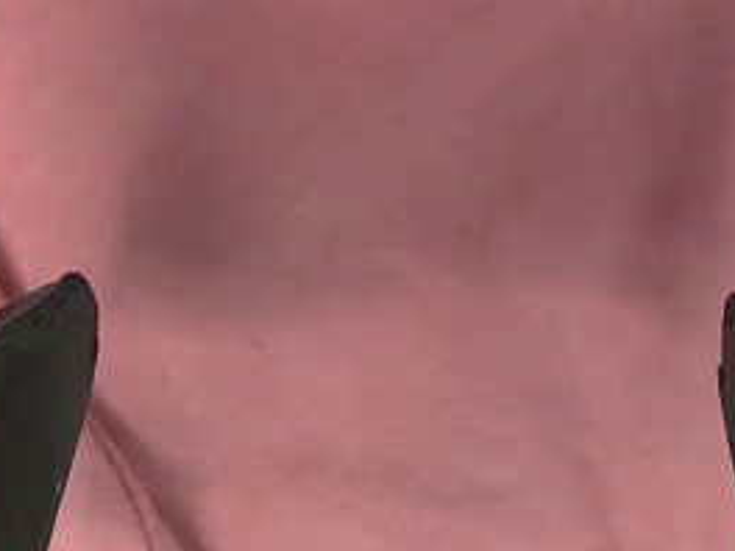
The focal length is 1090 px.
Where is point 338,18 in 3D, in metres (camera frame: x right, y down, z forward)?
(-0.004, -0.036, 0.150)

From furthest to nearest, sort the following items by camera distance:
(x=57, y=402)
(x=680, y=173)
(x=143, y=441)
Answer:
(x=143, y=441), (x=680, y=173), (x=57, y=402)

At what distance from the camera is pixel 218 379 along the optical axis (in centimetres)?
18.9

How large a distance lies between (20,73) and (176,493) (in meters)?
0.09

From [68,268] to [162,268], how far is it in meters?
0.01

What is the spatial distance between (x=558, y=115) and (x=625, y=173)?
0.01m

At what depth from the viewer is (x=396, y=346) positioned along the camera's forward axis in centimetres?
18.5

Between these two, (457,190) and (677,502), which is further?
(677,502)

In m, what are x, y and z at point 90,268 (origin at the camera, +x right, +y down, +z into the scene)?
(-0.043, -0.001, 0.175)

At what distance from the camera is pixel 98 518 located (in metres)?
0.21

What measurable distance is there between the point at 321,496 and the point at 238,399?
0.03 meters

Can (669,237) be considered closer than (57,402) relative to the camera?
No

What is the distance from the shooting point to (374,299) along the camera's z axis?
180mm

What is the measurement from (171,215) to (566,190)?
6.1cm

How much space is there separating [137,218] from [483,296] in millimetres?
56

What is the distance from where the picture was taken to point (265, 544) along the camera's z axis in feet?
0.70

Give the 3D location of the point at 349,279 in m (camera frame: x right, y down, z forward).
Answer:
(-0.003, 0.000, 0.177)

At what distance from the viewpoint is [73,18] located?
0.491ft

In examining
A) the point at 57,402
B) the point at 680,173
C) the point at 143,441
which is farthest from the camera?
the point at 143,441

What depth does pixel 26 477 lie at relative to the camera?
0.433 feet

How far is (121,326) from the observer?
182mm

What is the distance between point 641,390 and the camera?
0.19 m

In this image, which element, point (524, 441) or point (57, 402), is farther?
point (524, 441)
